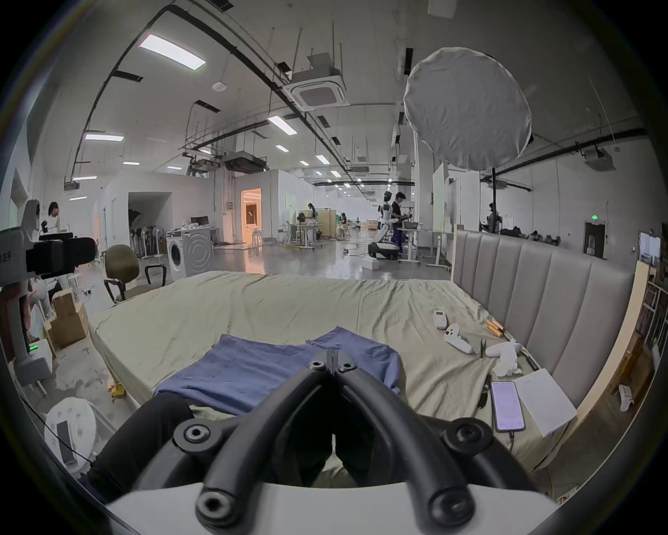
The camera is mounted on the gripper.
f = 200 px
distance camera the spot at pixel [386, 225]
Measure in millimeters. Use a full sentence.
The spot at pixel [386, 225] is at a depth of 4235 mm.

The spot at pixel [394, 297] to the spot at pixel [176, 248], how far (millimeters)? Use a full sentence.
The spot at pixel [176, 248] lies at a distance from the spot at pixel [394, 297] of about 3083 mm.

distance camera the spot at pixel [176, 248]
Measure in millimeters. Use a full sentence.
Seen from the camera, the spot at pixel [176, 248] lies at a depth of 2373 mm.

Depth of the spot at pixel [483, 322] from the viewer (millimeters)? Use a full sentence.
Seen from the camera, the spot at pixel [483, 322] lies at a depth of 643 mm.

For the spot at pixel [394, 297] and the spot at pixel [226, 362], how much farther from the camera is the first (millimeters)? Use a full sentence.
The front-to-back separation from the spot at pixel [226, 362] back to the spot at pixel [394, 297] is 505 mm.

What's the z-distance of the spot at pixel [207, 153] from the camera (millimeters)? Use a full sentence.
The spot at pixel [207, 153] has a depth from the camera of 5436 mm.

